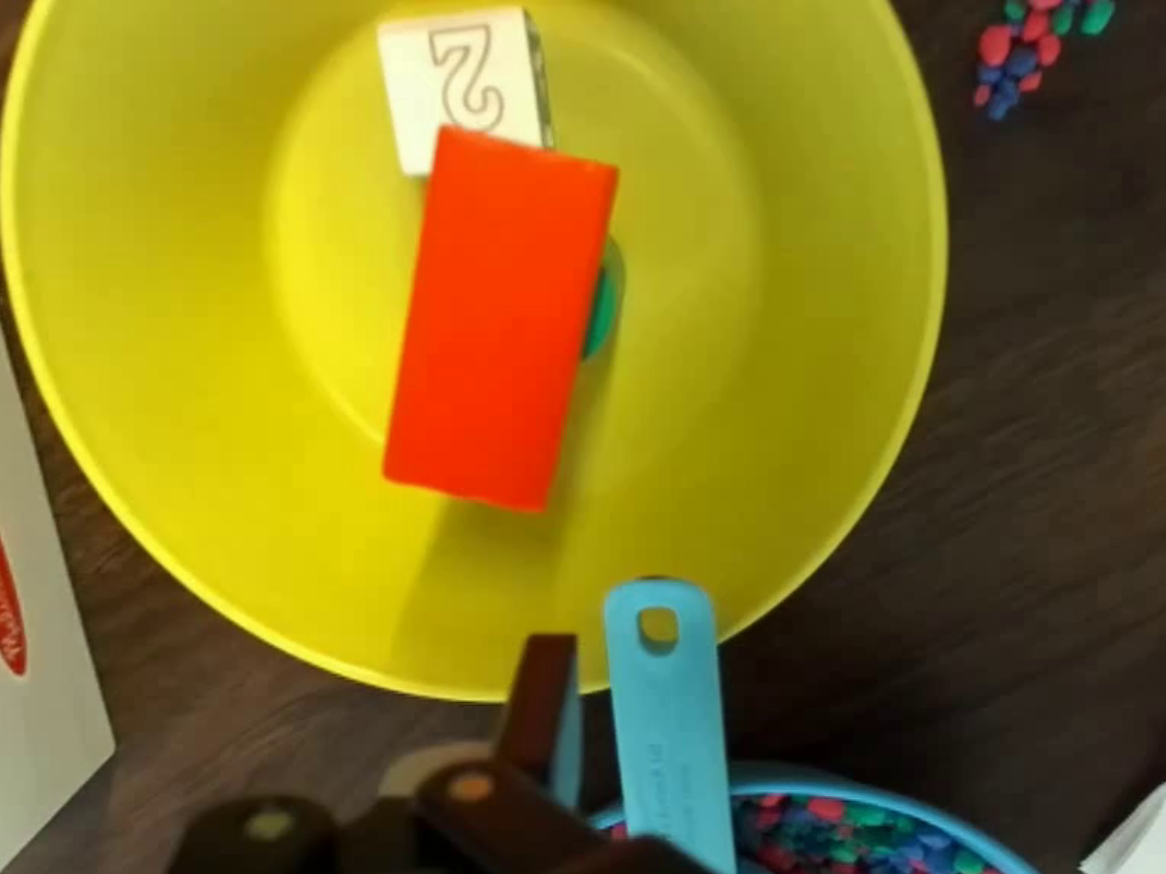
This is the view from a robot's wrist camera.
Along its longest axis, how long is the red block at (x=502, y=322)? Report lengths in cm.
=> around 5.8 cm
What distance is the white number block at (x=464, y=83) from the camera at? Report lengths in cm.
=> around 22.8 cm
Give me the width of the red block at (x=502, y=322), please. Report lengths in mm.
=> around 29 mm
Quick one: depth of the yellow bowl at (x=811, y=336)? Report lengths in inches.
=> around 9.9 in
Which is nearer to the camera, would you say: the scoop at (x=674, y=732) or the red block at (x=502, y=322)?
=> the red block
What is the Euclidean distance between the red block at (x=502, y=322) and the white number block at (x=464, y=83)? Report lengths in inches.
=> around 2.9 in
